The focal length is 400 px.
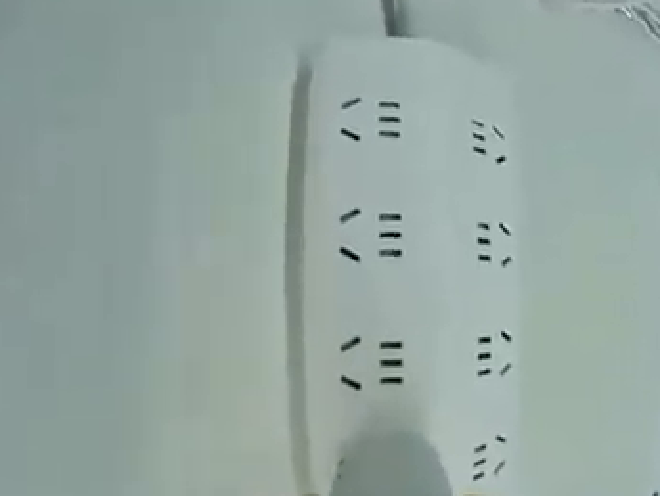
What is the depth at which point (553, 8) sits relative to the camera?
0.230 m

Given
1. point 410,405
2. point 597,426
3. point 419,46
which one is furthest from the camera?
point 597,426

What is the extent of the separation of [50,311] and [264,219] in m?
0.103

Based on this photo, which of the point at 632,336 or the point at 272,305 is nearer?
the point at 272,305

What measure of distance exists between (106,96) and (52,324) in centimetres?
10.2

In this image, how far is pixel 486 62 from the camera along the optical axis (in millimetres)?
206

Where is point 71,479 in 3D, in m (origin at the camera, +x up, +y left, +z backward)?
(-0.093, 0.122, -0.132)

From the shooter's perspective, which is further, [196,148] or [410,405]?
[196,148]

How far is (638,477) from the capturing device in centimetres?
20.6

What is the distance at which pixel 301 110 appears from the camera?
0.178 meters

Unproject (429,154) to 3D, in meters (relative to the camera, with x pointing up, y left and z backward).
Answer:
(0.038, -0.038, -0.154)

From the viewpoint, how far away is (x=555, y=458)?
186 millimetres

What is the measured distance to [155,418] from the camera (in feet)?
0.484

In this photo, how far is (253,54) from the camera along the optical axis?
177mm

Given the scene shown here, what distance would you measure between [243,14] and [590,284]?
0.244 metres

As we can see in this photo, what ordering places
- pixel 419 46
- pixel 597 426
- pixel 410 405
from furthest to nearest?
pixel 597 426, pixel 419 46, pixel 410 405

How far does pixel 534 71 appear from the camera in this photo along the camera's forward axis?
0.213m

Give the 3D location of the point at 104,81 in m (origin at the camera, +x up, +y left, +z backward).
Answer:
(0.083, 0.108, -0.159)

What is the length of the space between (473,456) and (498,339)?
0.049 meters

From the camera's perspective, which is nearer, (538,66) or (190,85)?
(190,85)

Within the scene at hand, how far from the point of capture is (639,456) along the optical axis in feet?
0.679

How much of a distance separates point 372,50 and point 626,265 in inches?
8.14

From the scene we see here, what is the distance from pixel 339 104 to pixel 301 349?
0.102 meters
